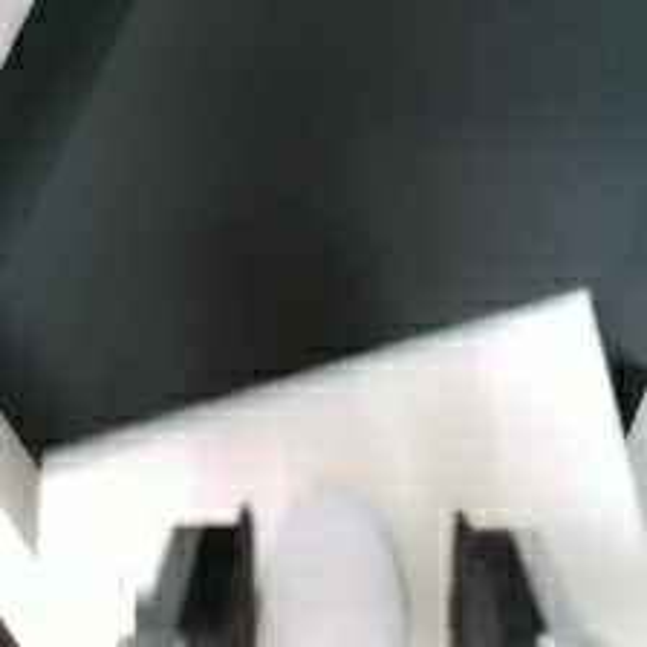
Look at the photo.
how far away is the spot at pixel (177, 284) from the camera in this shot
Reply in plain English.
It's roughly 21.9 centimetres from the lens.

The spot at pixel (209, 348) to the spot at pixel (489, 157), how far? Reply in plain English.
roughly 14.5 centimetres

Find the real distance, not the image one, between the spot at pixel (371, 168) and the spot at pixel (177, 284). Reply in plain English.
Approximately 9.8 centimetres.

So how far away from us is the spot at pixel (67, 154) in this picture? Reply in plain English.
Around 21.6 centimetres.

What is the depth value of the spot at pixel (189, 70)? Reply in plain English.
21.6 centimetres, roughly.

